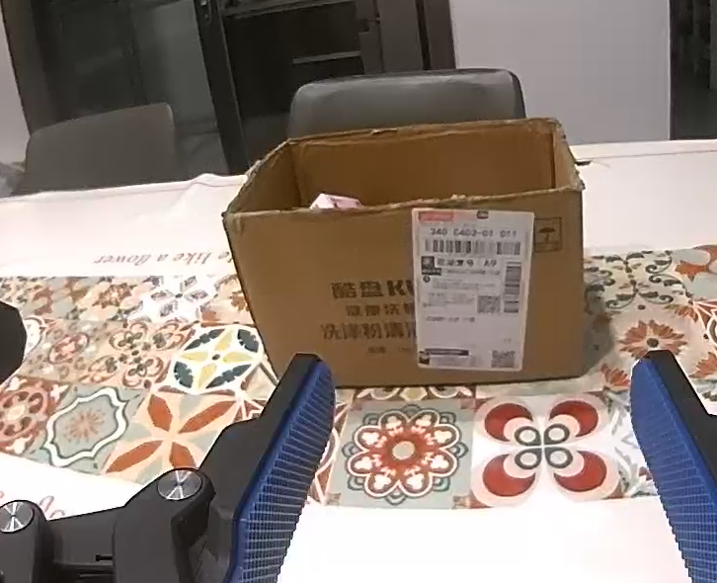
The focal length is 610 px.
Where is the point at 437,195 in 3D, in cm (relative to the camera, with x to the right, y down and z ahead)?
(6.7, -8.2, 51.4)

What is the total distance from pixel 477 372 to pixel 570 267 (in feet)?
0.35

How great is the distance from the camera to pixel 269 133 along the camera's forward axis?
3.48 metres

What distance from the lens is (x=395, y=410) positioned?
43.8cm

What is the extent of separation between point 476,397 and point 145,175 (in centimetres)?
78.7

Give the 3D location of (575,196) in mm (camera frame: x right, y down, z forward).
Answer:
(128, -55, 341)

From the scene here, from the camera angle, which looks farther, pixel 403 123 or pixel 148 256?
pixel 403 123

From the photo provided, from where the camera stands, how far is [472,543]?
0.33 meters

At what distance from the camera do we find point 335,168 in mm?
520

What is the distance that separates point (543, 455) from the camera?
1.218 feet

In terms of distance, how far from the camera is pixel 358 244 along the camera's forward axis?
1.272 feet

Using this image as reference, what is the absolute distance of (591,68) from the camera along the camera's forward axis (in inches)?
57.58

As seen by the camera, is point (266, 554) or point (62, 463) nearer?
point (266, 554)

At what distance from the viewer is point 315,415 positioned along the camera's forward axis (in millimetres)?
122

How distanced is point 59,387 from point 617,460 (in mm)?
480

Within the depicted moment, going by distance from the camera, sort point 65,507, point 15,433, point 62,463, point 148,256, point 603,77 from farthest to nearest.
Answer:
point 603,77, point 148,256, point 15,433, point 62,463, point 65,507

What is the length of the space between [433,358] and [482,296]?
0.213 ft

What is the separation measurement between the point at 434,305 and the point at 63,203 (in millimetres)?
827

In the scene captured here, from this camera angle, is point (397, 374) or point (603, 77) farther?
point (603, 77)

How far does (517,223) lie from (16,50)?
2166 mm

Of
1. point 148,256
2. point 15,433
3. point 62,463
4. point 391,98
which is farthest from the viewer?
point 391,98

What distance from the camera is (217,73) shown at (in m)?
1.81

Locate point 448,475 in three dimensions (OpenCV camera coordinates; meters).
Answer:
(0.053, 0.118, 0.374)
